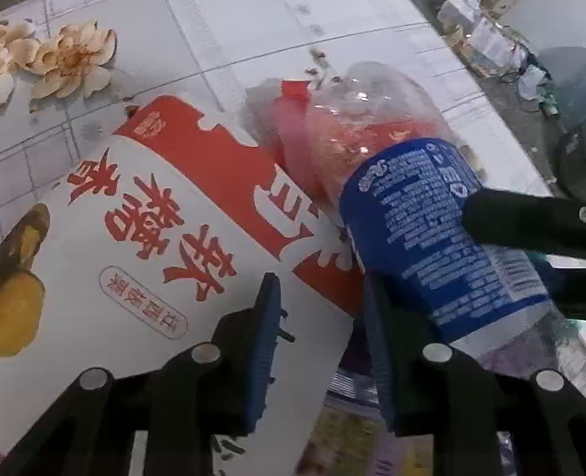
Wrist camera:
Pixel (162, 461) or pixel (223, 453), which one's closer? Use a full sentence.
Of pixel (223, 453) and pixel (162, 461), the one in front from the camera's view is pixel (162, 461).
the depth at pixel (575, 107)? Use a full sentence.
The distance from the camera to pixel (575, 107) comes out to 108.8 cm.
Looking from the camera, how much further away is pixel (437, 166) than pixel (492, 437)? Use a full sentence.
Relative to pixel (492, 437), pixel (437, 166) is further back by 7.3 cm.
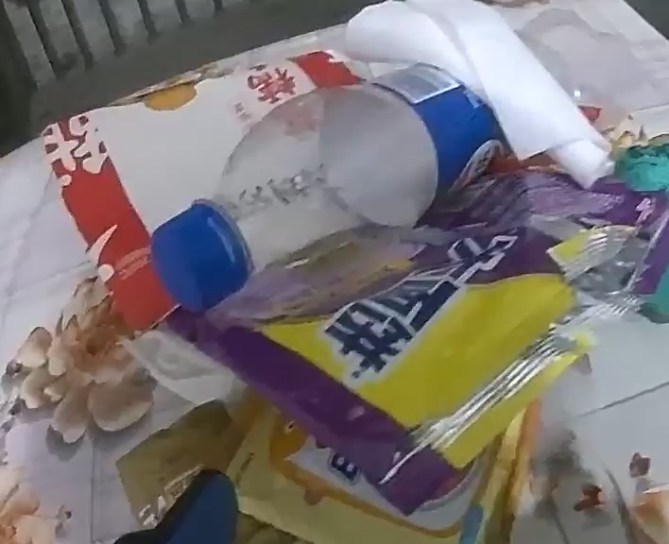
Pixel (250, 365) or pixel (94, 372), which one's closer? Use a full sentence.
Of pixel (94, 372) and pixel (250, 365), the one in front from the camera's view is pixel (250, 365).
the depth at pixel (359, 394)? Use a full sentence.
The distance from the camera to pixel (359, 394) comes out to 13.7 cm.
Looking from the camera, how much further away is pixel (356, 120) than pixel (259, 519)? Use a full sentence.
Relative to pixel (259, 519), pixel (356, 120) is further back by 4.1 cm.
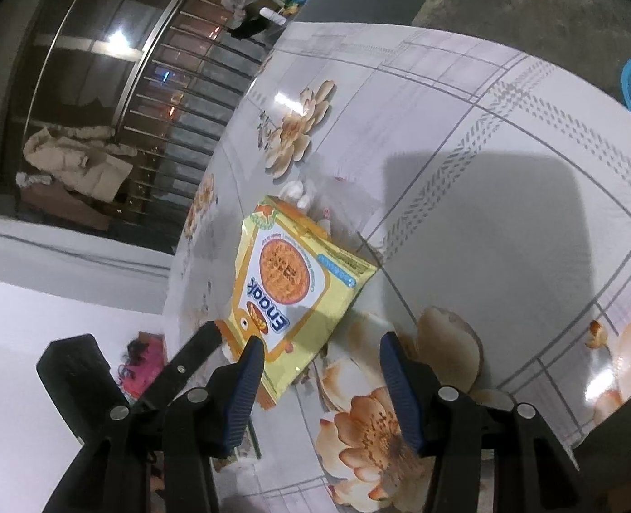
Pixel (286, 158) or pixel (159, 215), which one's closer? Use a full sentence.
Of pixel (159, 215) and pixel (286, 158), the one in front from the camera's view is pixel (286, 158).
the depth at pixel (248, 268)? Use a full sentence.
The distance from the camera to pixel (248, 268) comes out to 18.6 cm.
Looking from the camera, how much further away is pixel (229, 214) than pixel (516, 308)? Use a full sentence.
Relative to pixel (516, 308), pixel (229, 214) is further back by 27.0 cm.
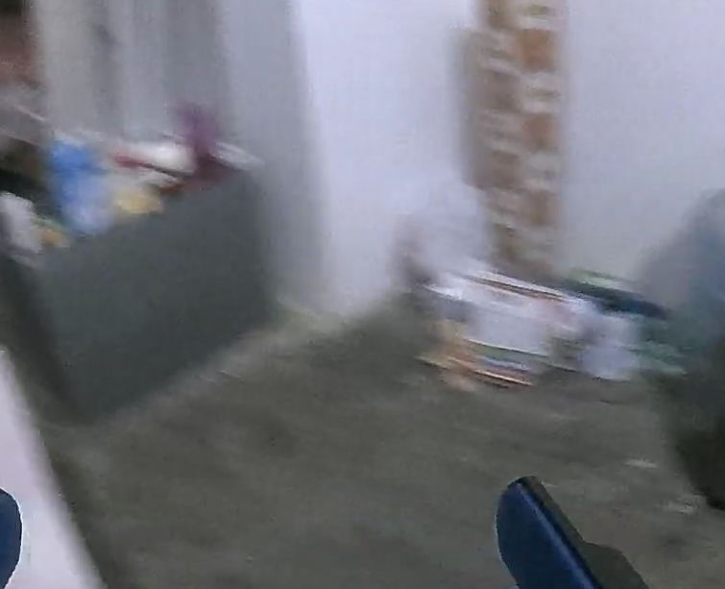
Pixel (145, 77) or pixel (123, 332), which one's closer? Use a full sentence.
Of pixel (123, 332) and pixel (145, 77), the one in front from the camera's view is pixel (123, 332).
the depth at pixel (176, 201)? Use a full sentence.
The distance from the camera to pixel (176, 201) comes out to 116.6 cm.
